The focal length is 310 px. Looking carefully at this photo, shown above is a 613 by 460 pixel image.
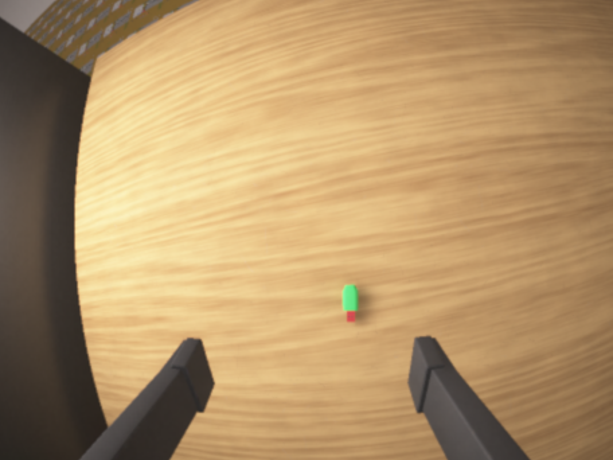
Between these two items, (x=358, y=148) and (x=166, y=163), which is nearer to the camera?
(x=358, y=148)

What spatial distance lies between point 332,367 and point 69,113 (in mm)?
674

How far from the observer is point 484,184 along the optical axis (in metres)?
0.286

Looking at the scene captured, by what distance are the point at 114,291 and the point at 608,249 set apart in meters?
0.647

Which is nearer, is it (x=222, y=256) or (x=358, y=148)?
(x=358, y=148)

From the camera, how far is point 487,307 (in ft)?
0.893

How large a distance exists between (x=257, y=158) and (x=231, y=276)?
0.454 feet

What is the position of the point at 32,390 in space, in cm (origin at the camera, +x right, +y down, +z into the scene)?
(-44.3, 25.1, 31.4)

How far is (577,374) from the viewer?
0.230m

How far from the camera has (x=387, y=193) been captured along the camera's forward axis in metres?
0.311

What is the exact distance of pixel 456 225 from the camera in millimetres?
290

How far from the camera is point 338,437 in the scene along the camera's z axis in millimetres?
293

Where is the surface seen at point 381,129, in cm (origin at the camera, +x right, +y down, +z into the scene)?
(8.0, -11.0, 32.1)

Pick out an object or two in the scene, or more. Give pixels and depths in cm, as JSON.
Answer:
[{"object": "plug", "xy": [350, 301], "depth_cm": 29.7}]

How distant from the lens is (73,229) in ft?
1.598

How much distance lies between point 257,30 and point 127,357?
1.648 ft

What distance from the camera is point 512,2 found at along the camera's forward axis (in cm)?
29.3
